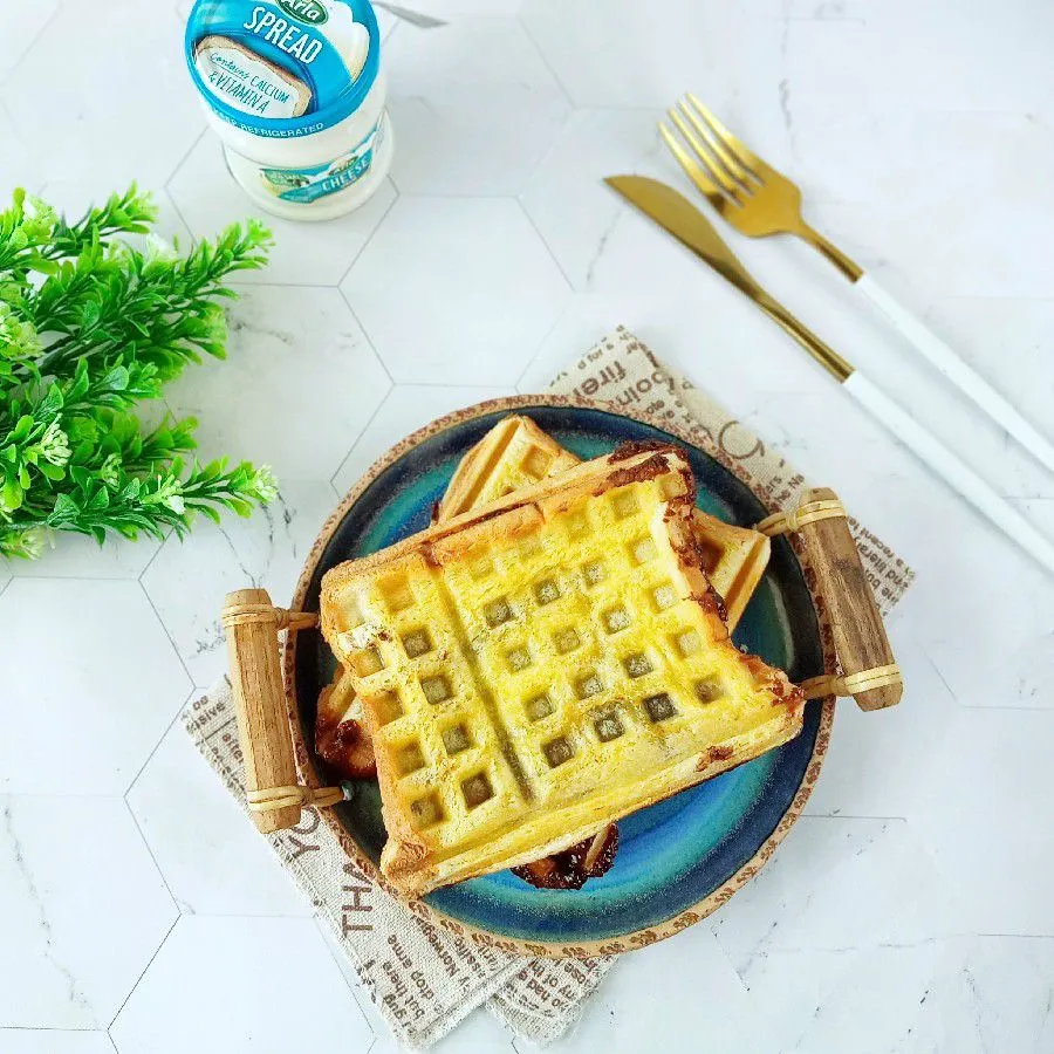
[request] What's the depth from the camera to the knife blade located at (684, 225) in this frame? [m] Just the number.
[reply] 0.573
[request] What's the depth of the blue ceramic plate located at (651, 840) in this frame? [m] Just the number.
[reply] 0.499
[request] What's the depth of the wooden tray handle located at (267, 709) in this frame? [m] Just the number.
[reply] 0.454
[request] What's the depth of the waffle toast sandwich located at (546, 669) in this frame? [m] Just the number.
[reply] 0.450
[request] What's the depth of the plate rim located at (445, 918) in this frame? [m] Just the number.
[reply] 0.484
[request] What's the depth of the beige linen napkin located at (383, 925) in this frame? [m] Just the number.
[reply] 0.527
